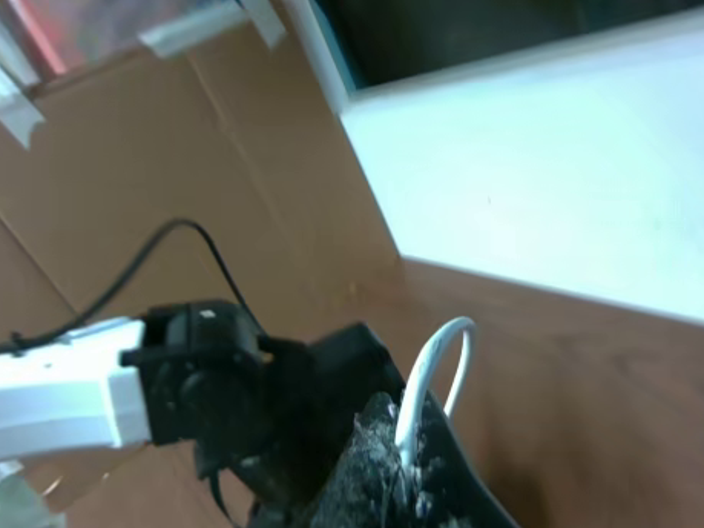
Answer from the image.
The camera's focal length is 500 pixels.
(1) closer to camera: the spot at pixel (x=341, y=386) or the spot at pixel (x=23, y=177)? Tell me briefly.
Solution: The spot at pixel (x=341, y=386), by the look of it.
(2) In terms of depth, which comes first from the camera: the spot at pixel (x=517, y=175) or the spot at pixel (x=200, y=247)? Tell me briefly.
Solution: The spot at pixel (x=517, y=175) is closest.
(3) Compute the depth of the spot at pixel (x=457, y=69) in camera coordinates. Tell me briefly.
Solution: Depth: 74.0 centimetres.
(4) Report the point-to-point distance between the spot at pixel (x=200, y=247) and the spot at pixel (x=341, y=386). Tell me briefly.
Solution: They're about 68.0 centimetres apart.
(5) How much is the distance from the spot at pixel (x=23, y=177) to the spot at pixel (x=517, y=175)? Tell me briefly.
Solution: My estimate is 74.1 centimetres.
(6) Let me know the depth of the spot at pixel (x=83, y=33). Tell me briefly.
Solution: It's about 82.0 centimetres away.
